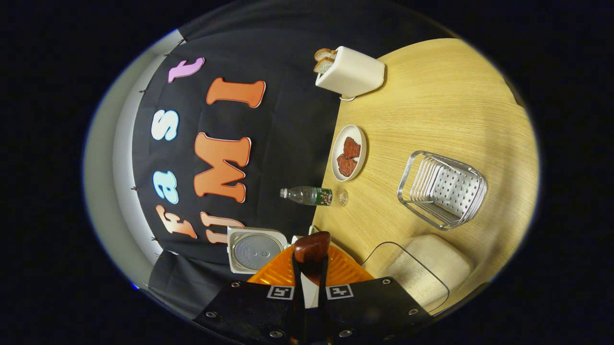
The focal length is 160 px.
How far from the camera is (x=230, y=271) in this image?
833 millimetres

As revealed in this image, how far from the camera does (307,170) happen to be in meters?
0.775

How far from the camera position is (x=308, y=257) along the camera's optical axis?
97mm

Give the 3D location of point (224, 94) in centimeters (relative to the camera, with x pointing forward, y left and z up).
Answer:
(56.6, 42.0, 45.4)

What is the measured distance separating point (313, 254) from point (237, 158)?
2.307 ft

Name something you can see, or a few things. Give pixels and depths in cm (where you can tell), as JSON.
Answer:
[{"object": "wooden spoon", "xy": [312, 249], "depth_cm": 9.8}, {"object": "glass container", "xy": [422, 273]}]

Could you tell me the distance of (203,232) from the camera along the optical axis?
772mm

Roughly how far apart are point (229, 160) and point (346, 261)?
0.737 metres

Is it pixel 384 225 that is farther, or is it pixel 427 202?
pixel 384 225

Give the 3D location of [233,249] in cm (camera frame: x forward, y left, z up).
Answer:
(43.5, 27.0, -29.6)

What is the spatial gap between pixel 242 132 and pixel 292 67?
45.6cm

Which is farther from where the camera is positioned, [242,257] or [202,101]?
[202,101]

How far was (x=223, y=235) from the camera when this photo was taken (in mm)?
811

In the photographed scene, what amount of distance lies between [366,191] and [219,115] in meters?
0.739

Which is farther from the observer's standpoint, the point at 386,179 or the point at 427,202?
the point at 386,179

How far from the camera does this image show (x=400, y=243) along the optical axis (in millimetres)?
247

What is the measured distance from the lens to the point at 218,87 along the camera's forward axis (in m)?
0.544

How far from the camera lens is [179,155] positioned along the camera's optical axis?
60.1cm
